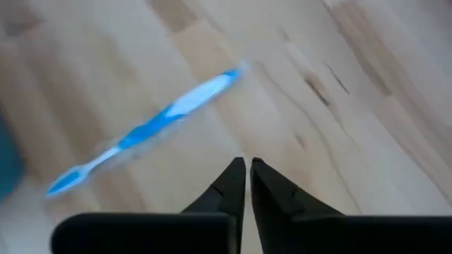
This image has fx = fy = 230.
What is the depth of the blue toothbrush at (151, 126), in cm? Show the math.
Real size ~ 20.5 cm
Edges: (46, 195), (241, 68)
Size in the image = sqrt((241 - 46)**2 + (195 - 68)**2) = 233 px
Depth = focal length * real size / size in the image = 230 * 20.5 / 233 = 20.2 cm
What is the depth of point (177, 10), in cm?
21.0
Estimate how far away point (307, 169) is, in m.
0.189
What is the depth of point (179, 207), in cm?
19.3
